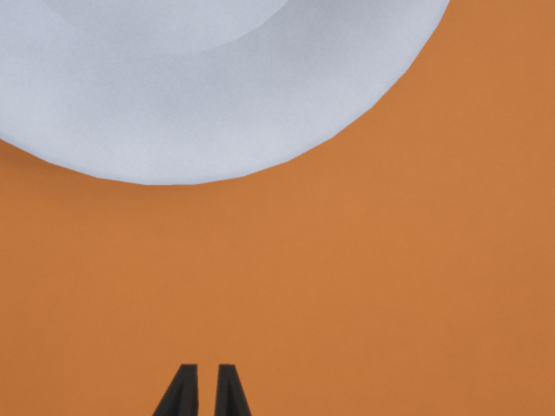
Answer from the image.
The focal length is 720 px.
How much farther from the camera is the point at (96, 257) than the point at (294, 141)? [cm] 3.9
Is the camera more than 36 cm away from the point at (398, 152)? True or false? False.
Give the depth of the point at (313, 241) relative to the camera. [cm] 28.2
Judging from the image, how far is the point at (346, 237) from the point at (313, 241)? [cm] 1.3
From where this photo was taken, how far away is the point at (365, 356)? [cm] 30.9
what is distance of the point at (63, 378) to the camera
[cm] 30.6
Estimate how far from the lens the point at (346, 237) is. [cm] 28.2
